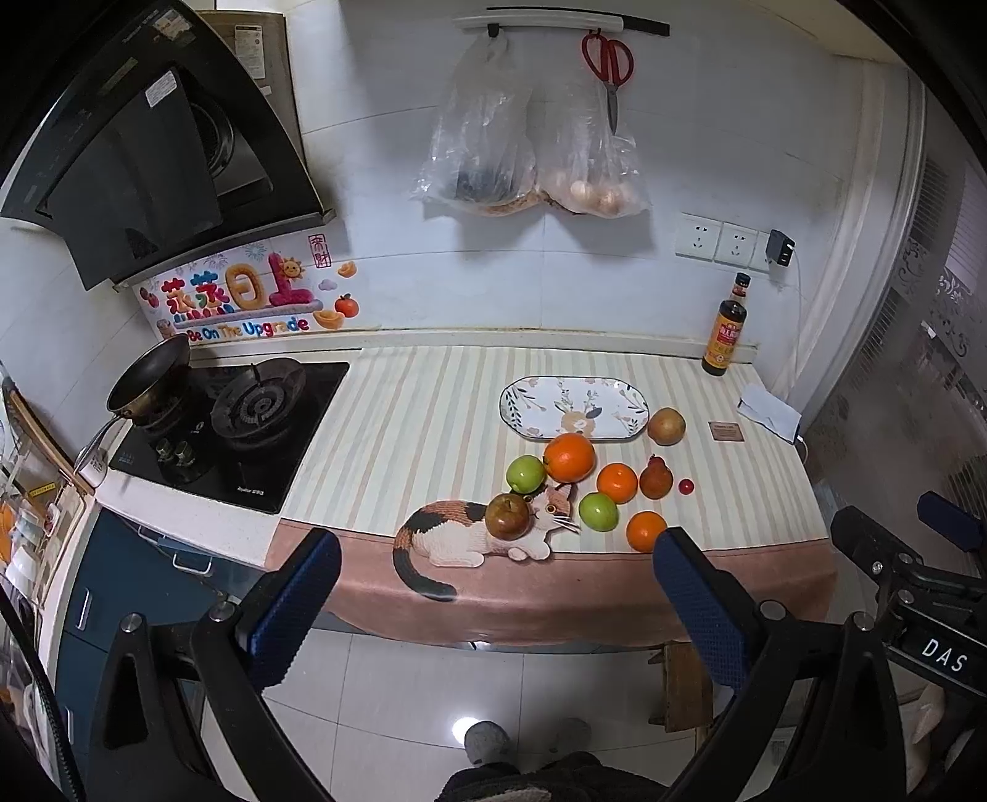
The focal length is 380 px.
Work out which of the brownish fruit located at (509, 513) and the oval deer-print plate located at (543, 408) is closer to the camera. The brownish fruit.
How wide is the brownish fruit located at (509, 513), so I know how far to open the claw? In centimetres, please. 6.4 cm.
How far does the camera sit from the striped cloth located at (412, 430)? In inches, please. 27.3 in.
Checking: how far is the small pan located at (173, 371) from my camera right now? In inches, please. 27.3 in.
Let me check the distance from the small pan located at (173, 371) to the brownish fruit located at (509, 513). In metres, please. 0.892 m.
